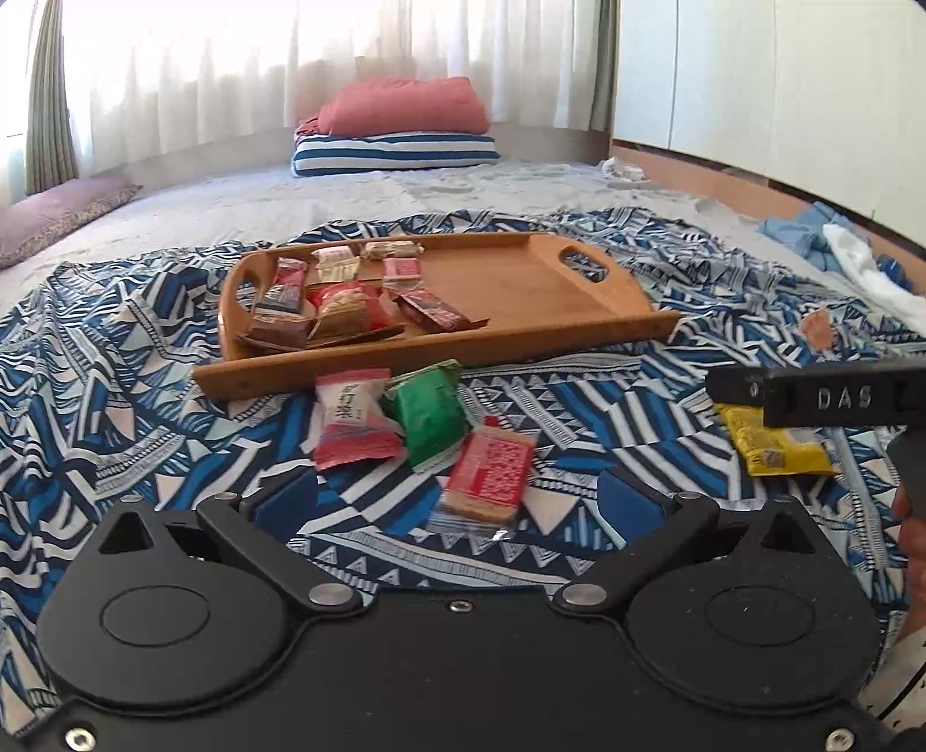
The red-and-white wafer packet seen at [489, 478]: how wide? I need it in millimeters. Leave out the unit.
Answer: 37
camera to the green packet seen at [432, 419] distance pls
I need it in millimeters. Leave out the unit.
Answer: 225
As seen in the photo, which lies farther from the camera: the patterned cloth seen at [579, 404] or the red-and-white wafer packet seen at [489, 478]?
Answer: patterned cloth
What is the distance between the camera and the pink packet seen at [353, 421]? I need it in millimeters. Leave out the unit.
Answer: 218
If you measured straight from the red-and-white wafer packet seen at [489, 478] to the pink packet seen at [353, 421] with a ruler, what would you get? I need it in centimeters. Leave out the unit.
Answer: 7.5
